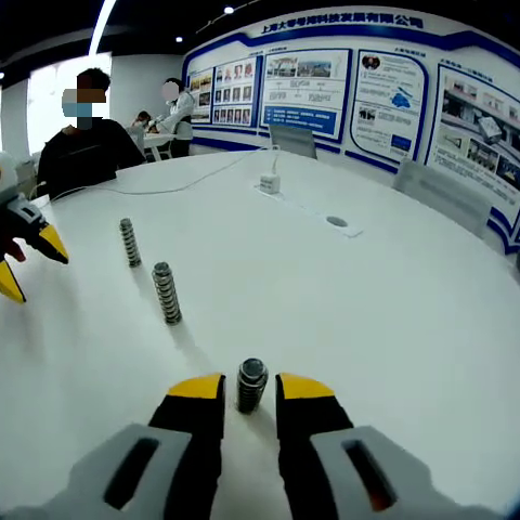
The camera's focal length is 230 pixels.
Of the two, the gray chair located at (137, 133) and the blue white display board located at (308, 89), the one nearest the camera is the gray chair.
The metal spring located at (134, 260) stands 2.2 inches high.
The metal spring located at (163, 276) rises 2.2 inches from the table.
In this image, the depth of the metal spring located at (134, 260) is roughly 9.4 inches.
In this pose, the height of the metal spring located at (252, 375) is 2.3 inches.
